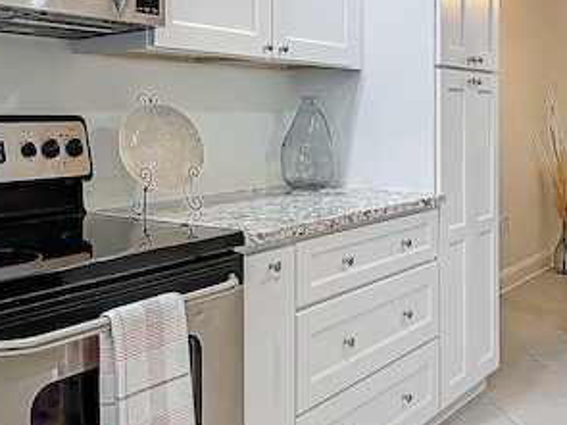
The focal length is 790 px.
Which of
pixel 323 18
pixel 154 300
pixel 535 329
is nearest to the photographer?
pixel 154 300

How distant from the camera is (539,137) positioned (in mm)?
5768

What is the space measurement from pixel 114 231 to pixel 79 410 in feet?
1.63

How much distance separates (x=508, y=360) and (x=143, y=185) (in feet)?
7.74

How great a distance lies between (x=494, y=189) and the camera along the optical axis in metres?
3.39

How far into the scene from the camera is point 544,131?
586 cm

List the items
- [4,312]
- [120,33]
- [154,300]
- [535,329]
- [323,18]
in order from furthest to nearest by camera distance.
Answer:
[535,329], [323,18], [120,33], [154,300], [4,312]

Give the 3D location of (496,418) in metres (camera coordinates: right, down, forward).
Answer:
(0.84, 0.80, 3.24)

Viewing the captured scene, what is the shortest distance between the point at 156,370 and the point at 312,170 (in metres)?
1.42

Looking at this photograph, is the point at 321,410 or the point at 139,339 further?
the point at 321,410

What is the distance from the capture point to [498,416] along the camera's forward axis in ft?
10.7

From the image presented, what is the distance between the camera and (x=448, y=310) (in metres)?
3.05

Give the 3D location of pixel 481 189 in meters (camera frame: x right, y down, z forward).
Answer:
(0.81, -0.10, 3.26)

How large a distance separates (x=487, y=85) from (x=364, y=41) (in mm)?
608

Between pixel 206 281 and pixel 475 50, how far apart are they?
1774 millimetres

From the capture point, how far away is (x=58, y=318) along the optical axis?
1498 mm

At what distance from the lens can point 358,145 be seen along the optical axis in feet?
9.98

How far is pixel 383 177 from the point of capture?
3.00 meters

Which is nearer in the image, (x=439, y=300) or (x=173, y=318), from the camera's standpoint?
(x=173, y=318)

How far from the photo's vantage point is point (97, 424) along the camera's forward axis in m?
1.63

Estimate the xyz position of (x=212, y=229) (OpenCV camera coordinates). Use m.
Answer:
(-0.18, 0.04, 1.97)

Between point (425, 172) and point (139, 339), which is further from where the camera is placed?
point (425, 172)

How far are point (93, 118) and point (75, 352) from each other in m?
0.97
